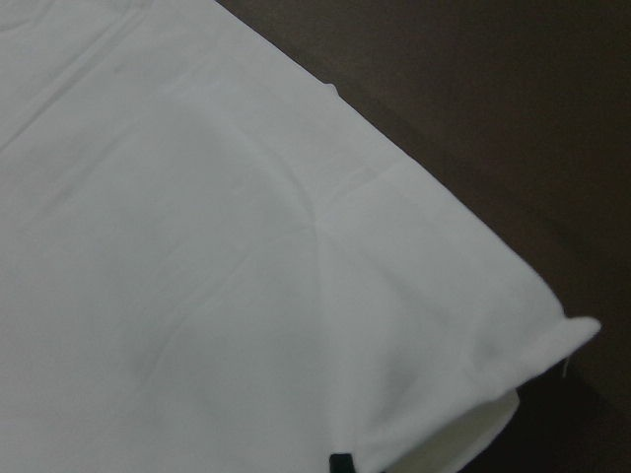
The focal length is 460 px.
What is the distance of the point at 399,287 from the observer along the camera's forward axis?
0.787 feet

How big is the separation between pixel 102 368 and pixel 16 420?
0.069 m

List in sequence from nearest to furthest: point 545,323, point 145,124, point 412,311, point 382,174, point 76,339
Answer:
point 545,323 < point 412,311 < point 382,174 < point 76,339 < point 145,124

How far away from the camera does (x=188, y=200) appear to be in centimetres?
29.1

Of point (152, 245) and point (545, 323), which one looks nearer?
point (545, 323)

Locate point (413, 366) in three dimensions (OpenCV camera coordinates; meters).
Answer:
(0.046, 0.062, 0.216)

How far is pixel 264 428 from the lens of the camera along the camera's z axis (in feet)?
0.805

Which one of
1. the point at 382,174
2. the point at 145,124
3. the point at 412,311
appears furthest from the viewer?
the point at 145,124

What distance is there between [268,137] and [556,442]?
8.83 inches

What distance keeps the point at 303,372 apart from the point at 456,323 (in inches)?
3.36

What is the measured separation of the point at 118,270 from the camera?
29.3 cm

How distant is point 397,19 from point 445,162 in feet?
0.329

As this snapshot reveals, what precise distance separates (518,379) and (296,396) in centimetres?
11.2

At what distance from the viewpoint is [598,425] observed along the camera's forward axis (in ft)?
0.672

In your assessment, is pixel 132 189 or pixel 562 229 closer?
pixel 562 229

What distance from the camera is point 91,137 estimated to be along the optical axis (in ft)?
1.065

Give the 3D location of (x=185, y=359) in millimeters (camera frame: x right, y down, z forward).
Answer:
(-77, 73, 267)

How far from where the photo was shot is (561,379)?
0.699 ft

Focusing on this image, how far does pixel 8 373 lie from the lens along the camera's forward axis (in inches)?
11.67

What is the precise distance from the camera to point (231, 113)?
11.72 inches

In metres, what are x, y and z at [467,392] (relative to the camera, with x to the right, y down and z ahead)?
(0.066, 0.069, 0.199)

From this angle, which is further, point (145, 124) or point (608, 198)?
point (145, 124)

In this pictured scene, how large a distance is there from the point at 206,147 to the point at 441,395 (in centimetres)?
20.4
